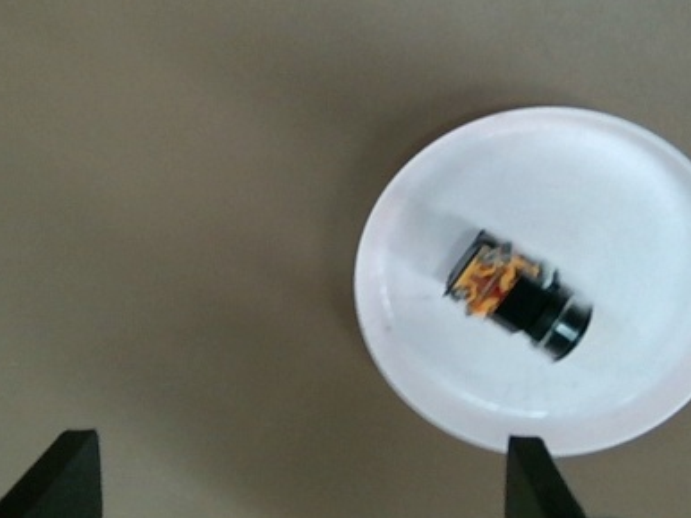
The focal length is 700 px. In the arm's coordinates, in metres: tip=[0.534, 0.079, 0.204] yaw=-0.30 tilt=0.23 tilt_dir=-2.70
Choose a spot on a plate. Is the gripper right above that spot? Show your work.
Plate: pixel (591, 196)
Spot straight below the gripper: (396, 214)
Error right in the picture: about 0.095 m
Error up in the picture: about 0.012 m
Picture right, in the arm's axes = (cos(yaw), sin(yaw)) = (cos(-0.30), sin(-0.30)) = (0.955, -0.296)
Picture up, in the arm's axes = (-sin(yaw), cos(yaw)) = (0.296, 0.955)
Move = error right * picture right + error up * picture up = 0.095 * (0.955, -0.296) + 0.012 * (0.296, 0.955) = (0.094, -0.017) m
Goal = tip + move = (0.534, 0.079) + (0.094, -0.017) = (0.628, 0.062) m
Distance to move = sqrt(0.094^2 + (-0.017)^2) = 0.096 m
Lined up (within 0.02 m)? 0.096 >= 0.02, so no
